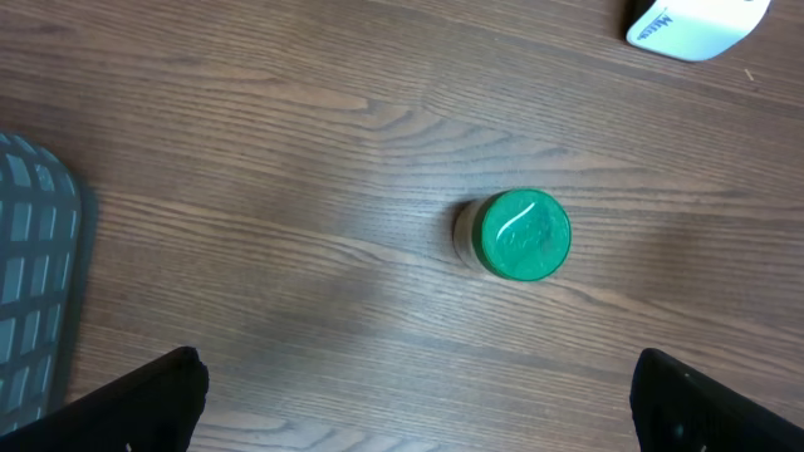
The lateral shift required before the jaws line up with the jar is 7.5 centimetres right.
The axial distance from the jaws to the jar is 17.8 centimetres.
